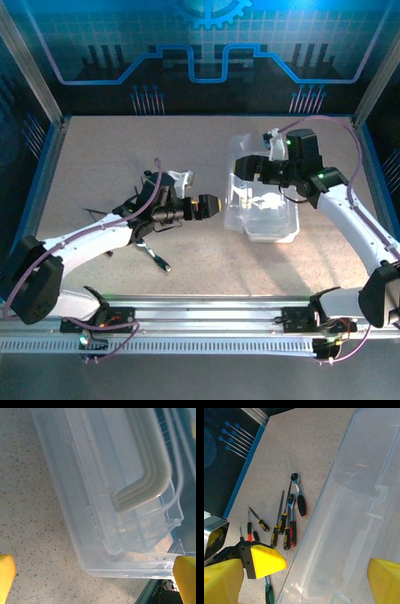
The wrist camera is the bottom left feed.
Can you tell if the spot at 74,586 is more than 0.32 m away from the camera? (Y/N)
N.
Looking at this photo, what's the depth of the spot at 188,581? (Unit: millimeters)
81 mm.
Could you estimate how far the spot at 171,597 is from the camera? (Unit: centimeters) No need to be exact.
39 cm.
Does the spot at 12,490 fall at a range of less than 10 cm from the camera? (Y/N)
N.
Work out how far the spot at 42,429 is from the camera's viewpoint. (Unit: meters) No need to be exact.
0.28 m.
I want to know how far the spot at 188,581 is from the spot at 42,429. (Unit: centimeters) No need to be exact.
30 cm.
